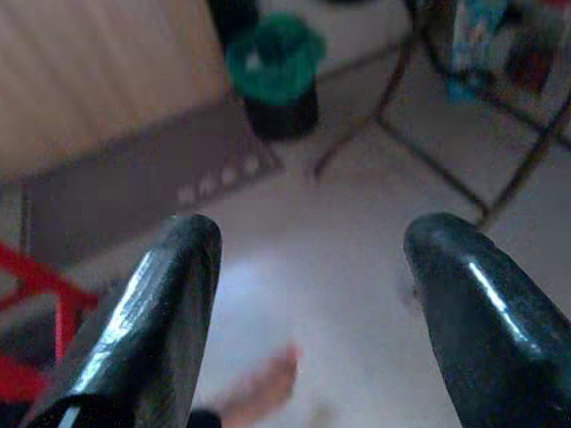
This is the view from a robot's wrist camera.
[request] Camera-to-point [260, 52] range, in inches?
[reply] 39.2
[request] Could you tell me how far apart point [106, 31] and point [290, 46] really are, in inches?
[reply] 17.7
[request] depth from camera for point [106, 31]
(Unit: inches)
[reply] 38.0
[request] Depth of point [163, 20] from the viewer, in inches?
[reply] 39.2
